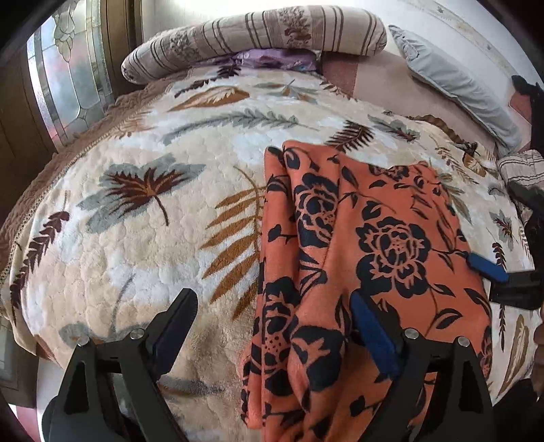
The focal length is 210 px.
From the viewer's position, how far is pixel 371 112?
0.420 m

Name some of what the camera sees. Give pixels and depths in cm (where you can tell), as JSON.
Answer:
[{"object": "striped bolster pillow", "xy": [258, 41]}, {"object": "purple cloth", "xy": [272, 61], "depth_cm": 40.9}, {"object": "leaf-patterned blanket", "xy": [153, 245], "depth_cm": 16.5}, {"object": "grey pillow", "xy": [452, 78]}]

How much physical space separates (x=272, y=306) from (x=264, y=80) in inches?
21.09

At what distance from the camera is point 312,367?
7.4 cm

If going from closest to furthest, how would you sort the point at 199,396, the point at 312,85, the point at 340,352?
the point at 340,352
the point at 199,396
the point at 312,85

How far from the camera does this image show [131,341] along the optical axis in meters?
0.061

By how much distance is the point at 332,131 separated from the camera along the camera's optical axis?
32.2 cm

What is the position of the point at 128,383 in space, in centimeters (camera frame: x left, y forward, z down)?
(4.5, 4.1, 4.7)

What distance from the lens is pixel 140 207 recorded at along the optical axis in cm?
18.6

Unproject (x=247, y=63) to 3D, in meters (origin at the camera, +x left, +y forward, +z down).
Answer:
(0.063, 0.418, -0.456)

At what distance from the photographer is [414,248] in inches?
5.33

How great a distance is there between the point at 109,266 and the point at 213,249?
0.103 metres

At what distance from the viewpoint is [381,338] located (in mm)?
69

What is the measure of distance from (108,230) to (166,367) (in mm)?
171

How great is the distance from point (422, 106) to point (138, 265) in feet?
2.510

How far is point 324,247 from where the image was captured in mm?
123

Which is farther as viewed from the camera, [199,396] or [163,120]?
[163,120]

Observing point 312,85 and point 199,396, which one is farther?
point 312,85
